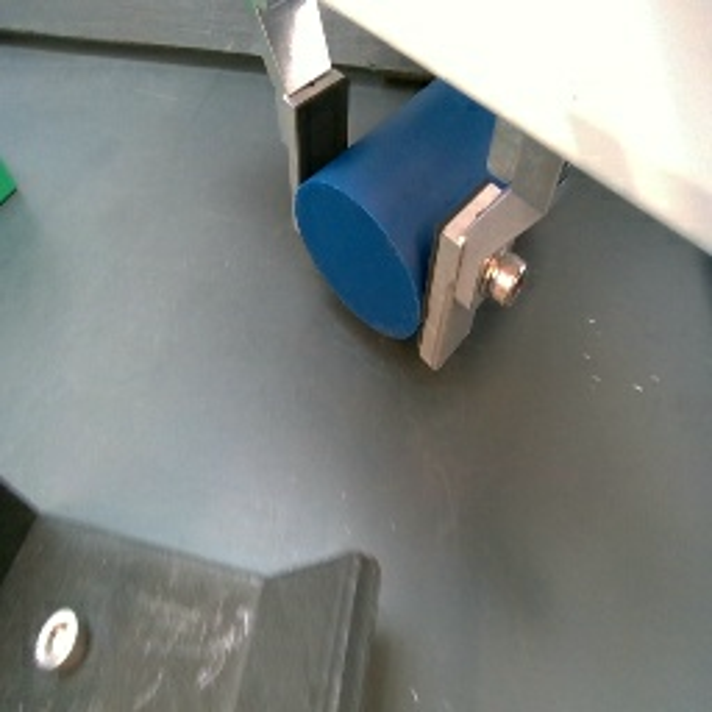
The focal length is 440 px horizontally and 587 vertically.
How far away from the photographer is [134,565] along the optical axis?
0.12 meters

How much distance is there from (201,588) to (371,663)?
4.6cm

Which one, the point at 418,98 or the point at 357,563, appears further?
the point at 418,98

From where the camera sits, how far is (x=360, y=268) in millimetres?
141

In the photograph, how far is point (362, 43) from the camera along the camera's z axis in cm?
23.5

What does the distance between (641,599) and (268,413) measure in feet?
0.38

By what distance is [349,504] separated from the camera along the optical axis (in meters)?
0.13

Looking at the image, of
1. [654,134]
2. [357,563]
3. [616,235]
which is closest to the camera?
[654,134]

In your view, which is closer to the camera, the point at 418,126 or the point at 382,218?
the point at 382,218

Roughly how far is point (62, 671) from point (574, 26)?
0.15m

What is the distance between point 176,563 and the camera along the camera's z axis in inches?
4.62

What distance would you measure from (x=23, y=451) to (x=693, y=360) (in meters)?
0.23

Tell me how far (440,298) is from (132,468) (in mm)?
104

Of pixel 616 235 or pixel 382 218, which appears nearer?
pixel 382 218

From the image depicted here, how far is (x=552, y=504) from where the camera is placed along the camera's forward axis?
0.13m

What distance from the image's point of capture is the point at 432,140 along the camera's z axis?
0.466 ft

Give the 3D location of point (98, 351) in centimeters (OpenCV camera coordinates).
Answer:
(-9.3, -0.2, 16.2)

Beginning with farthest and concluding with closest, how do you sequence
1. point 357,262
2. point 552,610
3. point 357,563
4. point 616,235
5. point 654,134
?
1. point 616,235
2. point 357,262
3. point 552,610
4. point 357,563
5. point 654,134

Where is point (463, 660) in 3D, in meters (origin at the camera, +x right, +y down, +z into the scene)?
(0.029, 0.058, 0.110)

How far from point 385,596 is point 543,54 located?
10.1 cm

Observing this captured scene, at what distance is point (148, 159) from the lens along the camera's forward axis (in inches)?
8.59

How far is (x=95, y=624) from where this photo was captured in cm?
11.1

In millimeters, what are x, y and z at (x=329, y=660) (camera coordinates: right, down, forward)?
(-3, 42, 80)
